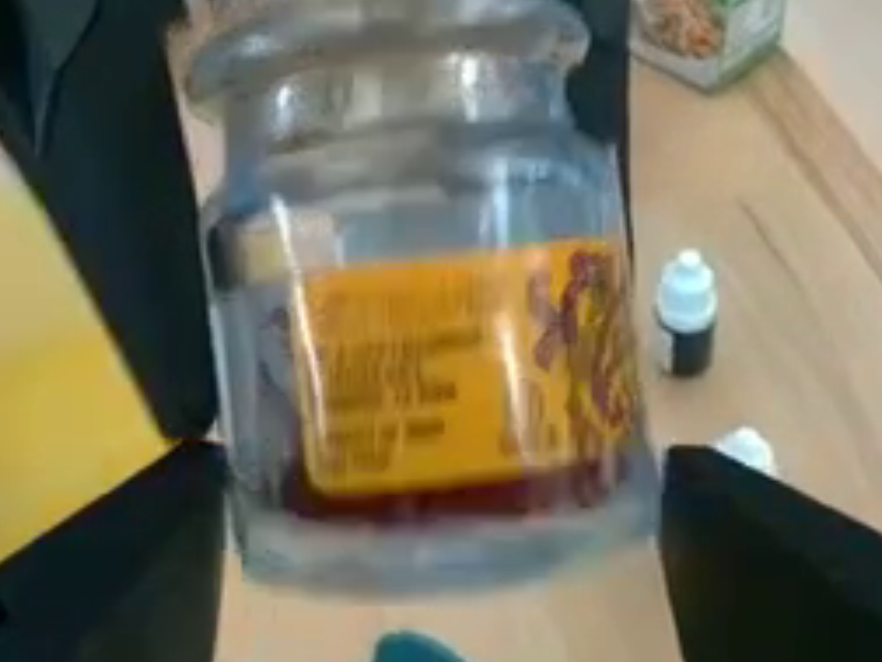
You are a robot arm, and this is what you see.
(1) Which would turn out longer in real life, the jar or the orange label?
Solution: jar
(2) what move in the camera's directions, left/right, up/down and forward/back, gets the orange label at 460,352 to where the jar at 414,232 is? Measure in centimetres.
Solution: 0.4 to the left, 1.0 up, 0.2 forward
